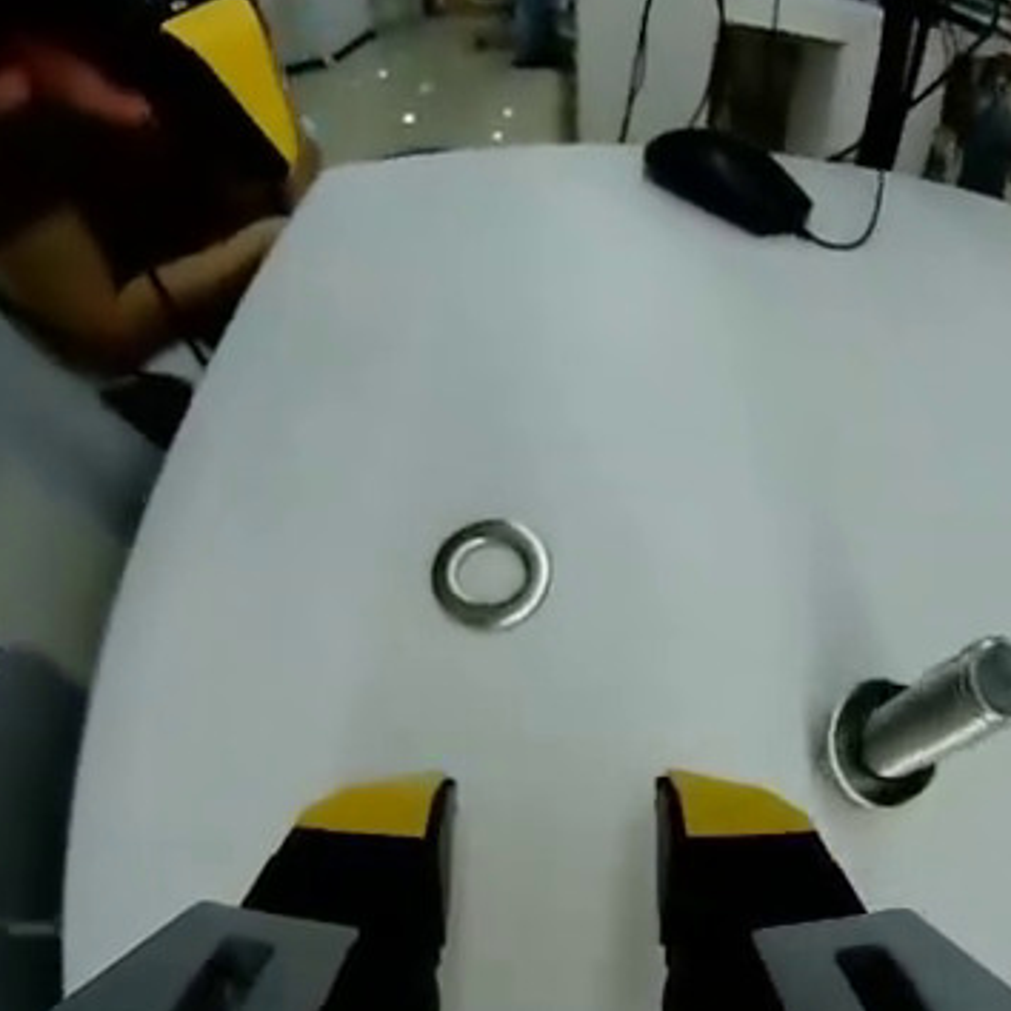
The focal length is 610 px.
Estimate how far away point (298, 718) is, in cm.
16.2
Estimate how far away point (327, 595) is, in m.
0.185
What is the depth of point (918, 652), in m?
0.160
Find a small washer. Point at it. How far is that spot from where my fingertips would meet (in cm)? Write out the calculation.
Where the fingertips would meet: at (553, 791), depth ≈ 12.5 cm
Small washer: at (475, 615), depth ≈ 17.7 cm
Ahead = object depth − fingertip depth = 17.7 − 12.5 = 5.2 cm
Right of the fingertips ≈ -2.2 cm
Down from the fingertips ≈ -3.2 cm
Distance = √(ahead² + right² + down²) = √(5.2² + (-2.2)² + (-3.2)²) = 6.5 cm
